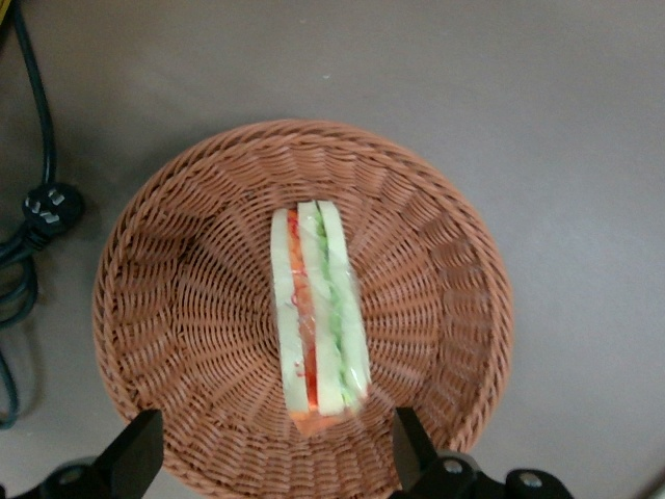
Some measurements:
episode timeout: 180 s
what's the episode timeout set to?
180 s

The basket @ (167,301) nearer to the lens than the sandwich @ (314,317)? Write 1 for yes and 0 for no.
0

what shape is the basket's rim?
The rim is round.

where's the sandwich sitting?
It's inside the woven basket.

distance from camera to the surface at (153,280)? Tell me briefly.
Looks like 30 cm.

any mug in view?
no, no mug

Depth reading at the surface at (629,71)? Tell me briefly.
30 cm from the camera.

